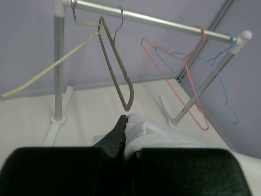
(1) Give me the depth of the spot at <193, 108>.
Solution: around 92.8 centimeters
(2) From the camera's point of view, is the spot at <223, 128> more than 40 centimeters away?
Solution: yep
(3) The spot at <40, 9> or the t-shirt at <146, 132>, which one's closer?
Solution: the t-shirt at <146, 132>
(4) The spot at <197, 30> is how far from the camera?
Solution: around 40.6 centimeters
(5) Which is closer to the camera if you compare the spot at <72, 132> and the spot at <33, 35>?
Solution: the spot at <33, 35>
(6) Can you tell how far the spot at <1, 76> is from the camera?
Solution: around 60.9 centimeters
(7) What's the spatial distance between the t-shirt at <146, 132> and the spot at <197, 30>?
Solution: around 39.8 centimeters
